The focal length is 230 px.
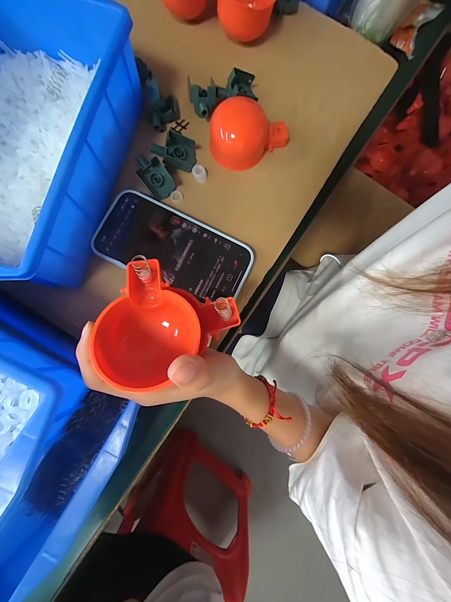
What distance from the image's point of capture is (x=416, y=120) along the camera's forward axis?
1.783 feet

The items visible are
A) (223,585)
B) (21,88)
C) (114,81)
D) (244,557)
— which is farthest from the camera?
(244,557)

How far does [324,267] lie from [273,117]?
24.5 cm

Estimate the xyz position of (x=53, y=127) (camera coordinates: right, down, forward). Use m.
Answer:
(-0.163, -0.165, 0.222)

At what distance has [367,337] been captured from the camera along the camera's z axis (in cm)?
27.7

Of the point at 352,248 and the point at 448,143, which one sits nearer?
the point at 352,248

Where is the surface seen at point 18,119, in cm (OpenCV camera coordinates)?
(-20.2, -17.6, 22.8)

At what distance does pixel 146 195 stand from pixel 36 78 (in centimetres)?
16.1

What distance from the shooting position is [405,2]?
0.282 meters

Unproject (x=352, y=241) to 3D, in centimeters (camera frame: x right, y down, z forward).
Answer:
(24.1, -11.3, 44.4)

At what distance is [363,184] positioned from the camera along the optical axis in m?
0.395

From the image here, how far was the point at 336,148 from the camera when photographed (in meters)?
0.274

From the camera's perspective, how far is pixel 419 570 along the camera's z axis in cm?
12.2

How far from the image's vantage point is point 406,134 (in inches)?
22.61

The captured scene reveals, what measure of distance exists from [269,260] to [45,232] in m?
0.193

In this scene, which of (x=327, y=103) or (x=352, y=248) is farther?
(x=352, y=248)

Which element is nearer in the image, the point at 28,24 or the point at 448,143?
the point at 28,24

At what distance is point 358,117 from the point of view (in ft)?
0.929

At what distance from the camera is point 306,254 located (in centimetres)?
49.3

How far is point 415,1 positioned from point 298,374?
0.500 m

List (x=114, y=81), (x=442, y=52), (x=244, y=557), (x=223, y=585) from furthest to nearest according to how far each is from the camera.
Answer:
(x=244, y=557), (x=223, y=585), (x=442, y=52), (x=114, y=81)

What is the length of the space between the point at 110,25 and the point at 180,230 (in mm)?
179

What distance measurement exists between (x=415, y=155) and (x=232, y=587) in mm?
1055
